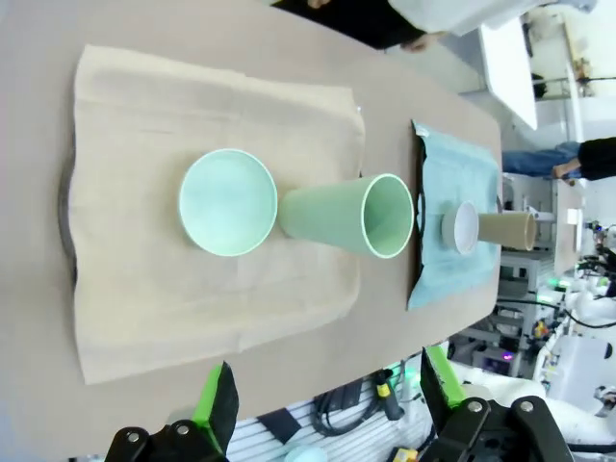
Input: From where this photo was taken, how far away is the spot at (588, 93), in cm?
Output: 298.5 cm
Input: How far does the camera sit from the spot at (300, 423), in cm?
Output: 80.3 cm
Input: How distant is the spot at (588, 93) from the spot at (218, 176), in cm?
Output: 477.1 cm
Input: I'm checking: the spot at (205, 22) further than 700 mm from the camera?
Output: no
